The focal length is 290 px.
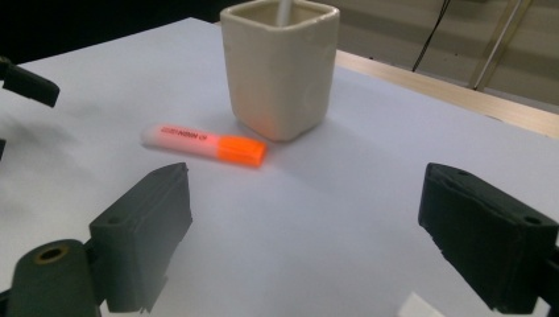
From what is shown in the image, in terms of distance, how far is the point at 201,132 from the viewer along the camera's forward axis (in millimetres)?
267

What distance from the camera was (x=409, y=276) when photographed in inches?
7.04

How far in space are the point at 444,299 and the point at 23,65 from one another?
22.06 inches

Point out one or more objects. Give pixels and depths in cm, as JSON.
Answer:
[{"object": "orange highlighter", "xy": [206, 143], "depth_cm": 25.7}, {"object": "cream cup", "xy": [282, 65], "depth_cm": 21.7}]

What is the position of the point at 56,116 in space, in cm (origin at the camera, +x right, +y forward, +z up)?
(-24.3, 31.0, 4.6)

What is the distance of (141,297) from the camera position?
6.7 cm

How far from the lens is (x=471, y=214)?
7.4 centimetres

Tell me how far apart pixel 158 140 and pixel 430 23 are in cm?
136.0

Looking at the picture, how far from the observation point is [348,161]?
0.845 ft

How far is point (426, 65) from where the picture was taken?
1.332 meters

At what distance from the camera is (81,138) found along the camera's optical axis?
28.3 centimetres

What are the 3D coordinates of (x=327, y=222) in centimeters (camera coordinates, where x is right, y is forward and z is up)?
(3.6, 20.9, -4.6)

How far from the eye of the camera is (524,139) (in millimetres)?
281

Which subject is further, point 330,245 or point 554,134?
point 554,134

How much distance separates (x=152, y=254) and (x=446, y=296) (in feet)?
0.573

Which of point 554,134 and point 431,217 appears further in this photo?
point 554,134

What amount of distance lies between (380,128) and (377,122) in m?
0.011

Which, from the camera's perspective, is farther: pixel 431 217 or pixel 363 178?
pixel 363 178
